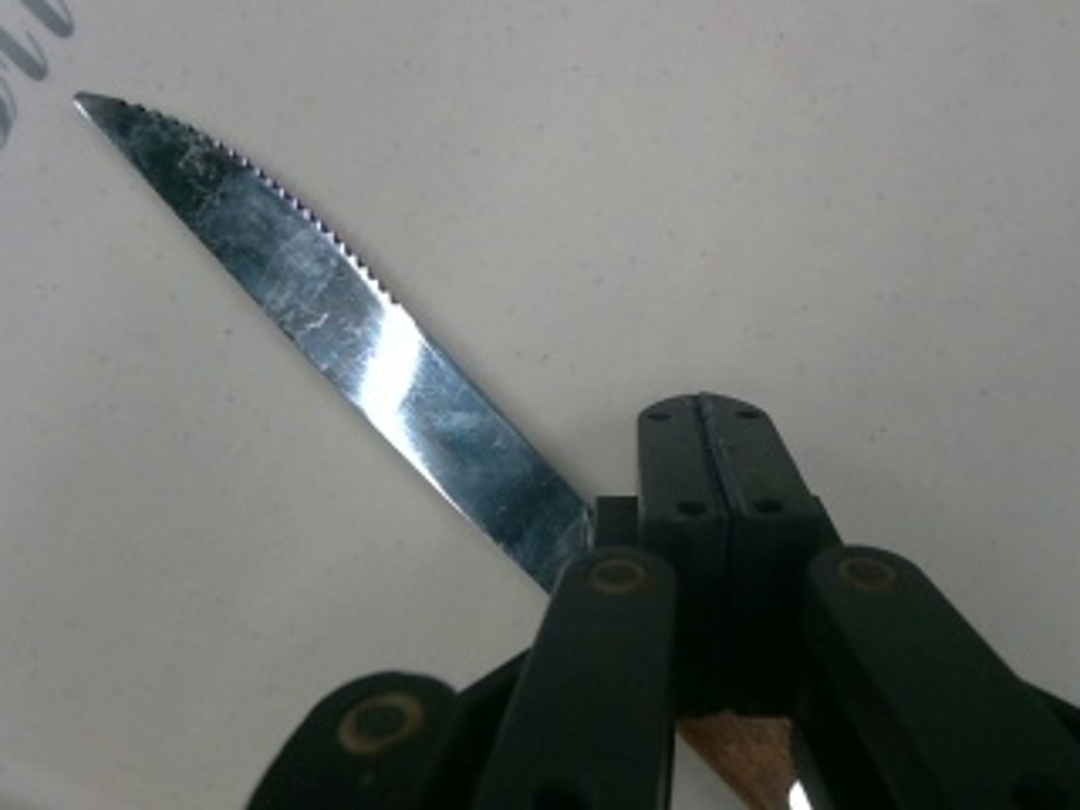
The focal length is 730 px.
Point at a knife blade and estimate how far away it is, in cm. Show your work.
Pixel: (288, 261)
Opposite edges: (302, 353), (379, 282)
Apparent span = sqrt((379 - 302)**2 + (353 - 282)**2) = 105 px
Physical span ~ 1.5 cm
Depth = focal length * physical span / apparent span = 730 * 1.5 / 105 = 10.4 cm
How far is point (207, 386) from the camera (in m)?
0.107
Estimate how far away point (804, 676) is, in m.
0.074
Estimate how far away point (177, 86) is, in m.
0.111
